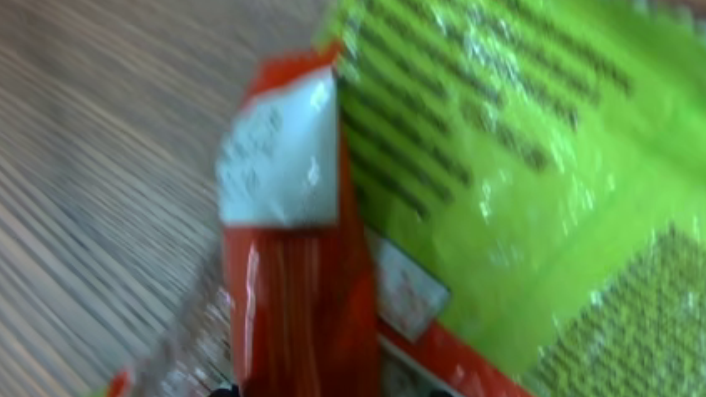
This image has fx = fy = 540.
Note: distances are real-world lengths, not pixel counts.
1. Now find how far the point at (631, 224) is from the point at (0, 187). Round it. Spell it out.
Nineteen centimetres.
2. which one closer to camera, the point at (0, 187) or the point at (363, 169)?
The point at (363, 169).
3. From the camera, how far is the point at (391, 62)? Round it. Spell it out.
Ten centimetres.
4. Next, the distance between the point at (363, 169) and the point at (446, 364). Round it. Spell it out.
Four centimetres.
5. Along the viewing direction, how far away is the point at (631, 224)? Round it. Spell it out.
Nine centimetres.
